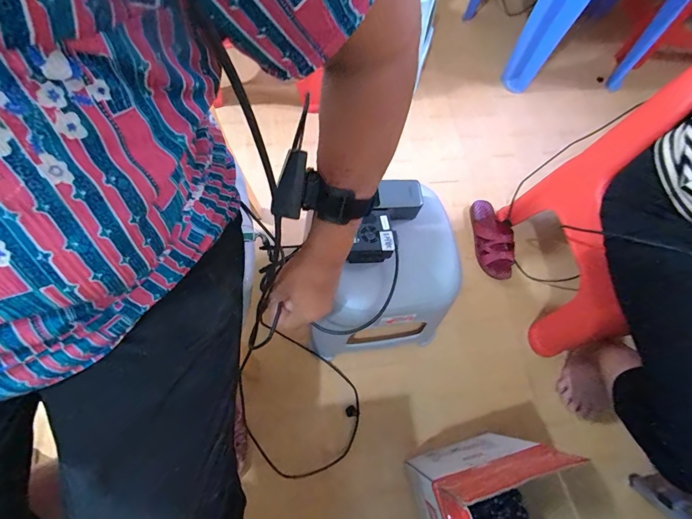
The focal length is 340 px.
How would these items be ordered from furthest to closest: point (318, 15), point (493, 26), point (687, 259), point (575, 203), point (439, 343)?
point (493, 26) > point (439, 343) > point (575, 203) > point (687, 259) > point (318, 15)

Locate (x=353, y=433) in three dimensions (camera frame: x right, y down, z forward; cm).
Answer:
(1.6, 37.1, 72.3)

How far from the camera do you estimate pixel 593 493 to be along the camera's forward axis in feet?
1.584

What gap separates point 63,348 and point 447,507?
51.8 cm

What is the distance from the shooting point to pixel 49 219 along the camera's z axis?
0.154 metres

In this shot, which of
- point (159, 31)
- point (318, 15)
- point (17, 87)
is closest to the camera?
point (17, 87)

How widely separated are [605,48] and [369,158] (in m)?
1.421

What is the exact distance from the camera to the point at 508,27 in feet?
4.192

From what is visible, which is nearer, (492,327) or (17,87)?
(17,87)

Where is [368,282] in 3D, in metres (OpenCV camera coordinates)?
(0.038, 0.037, 0.555)

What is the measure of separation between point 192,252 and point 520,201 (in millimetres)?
851

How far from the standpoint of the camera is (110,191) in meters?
0.165

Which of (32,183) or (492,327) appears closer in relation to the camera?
(32,183)

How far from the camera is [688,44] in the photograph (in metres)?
1.214

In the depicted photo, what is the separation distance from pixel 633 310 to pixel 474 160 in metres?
0.646

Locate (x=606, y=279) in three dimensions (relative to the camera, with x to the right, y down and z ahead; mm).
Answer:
(497, 38, 647)

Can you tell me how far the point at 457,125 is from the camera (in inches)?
44.05

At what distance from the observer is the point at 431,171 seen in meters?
1.022

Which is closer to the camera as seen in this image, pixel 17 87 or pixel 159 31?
pixel 17 87

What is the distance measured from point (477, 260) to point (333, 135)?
711mm

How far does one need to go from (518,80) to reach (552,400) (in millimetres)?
996

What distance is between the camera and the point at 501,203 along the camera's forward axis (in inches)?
39.15

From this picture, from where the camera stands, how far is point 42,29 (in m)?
0.126
